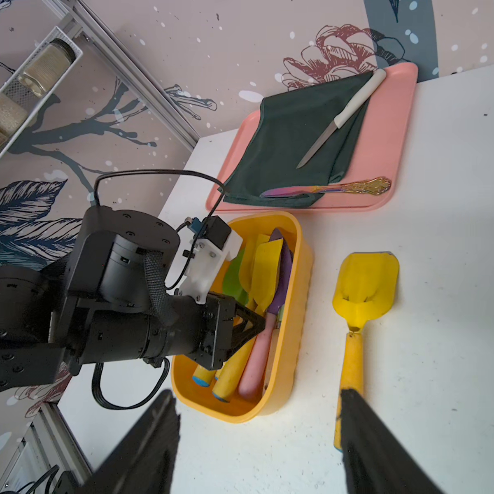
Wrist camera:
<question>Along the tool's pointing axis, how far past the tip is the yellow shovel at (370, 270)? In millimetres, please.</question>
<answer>Roughly 216 mm</answer>
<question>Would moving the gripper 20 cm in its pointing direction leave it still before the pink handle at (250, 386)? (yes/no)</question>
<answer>No</answer>
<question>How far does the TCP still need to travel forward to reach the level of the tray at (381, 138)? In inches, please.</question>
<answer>Roughly 15 in</answer>
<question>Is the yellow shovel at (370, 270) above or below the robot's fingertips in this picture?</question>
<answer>Above</answer>
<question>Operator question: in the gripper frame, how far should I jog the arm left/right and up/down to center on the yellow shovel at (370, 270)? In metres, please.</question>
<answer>Right by 0.13 m, down by 0.08 m</answer>
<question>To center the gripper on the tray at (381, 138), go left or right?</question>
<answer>Right</answer>
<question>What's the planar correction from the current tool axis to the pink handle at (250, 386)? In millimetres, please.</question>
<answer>Left by 7 mm, down by 198 mm</answer>
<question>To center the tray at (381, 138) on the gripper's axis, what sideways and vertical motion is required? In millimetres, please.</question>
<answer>Right by 190 mm, up by 35 mm</answer>
